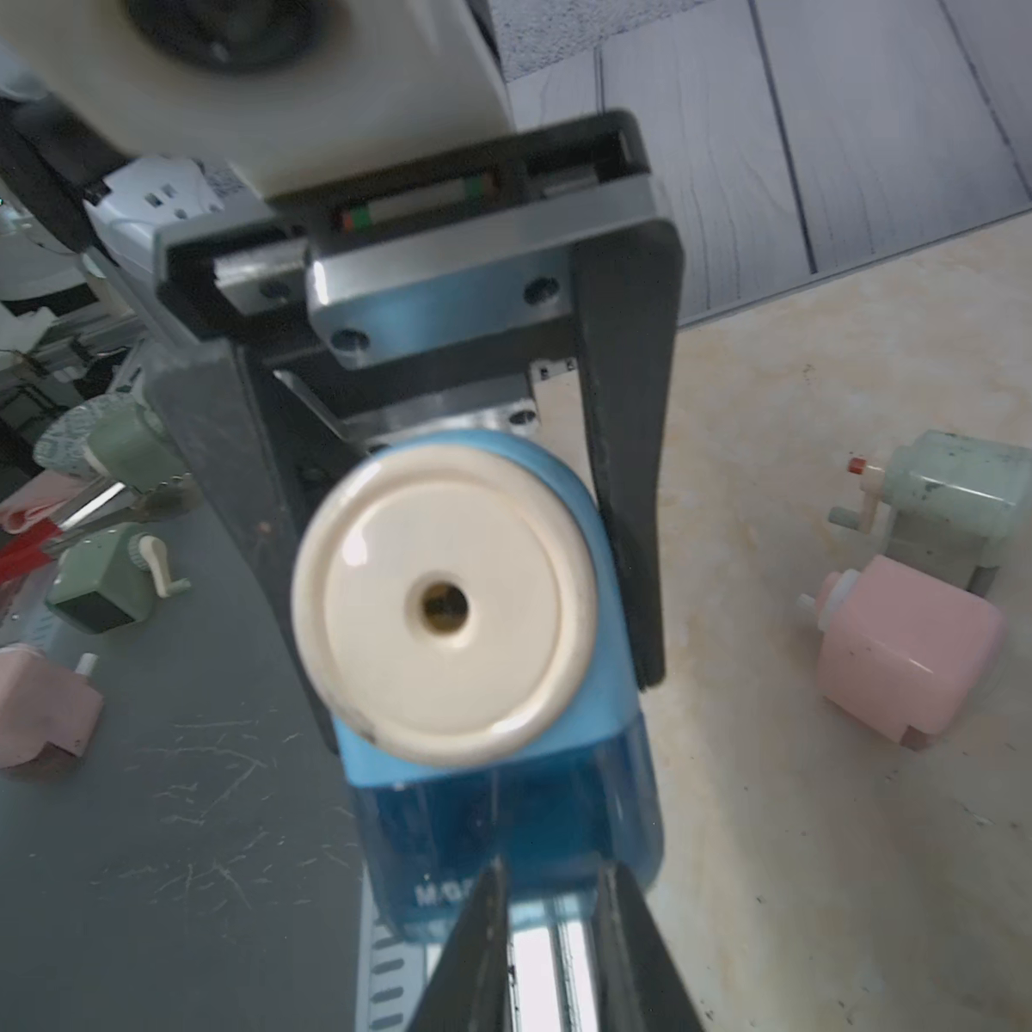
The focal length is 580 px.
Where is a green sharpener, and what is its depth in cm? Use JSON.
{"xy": [113, 582], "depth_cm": 49.2}
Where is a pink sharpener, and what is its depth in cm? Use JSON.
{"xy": [915, 635], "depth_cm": 27.2}
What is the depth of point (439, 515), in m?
0.093
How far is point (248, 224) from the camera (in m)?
0.104
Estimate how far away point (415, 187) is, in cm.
9.5
